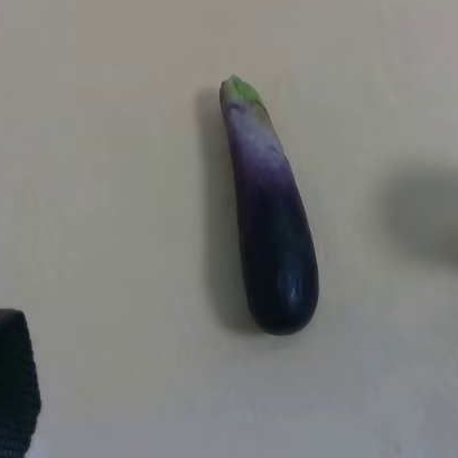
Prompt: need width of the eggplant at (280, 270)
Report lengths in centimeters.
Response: About 3.7cm, judging by the image.

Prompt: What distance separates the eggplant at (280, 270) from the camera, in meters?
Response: 0.370m from the camera.

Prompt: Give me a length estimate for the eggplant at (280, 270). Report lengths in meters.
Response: I make the eggplant at (280, 270) about 0.144m.

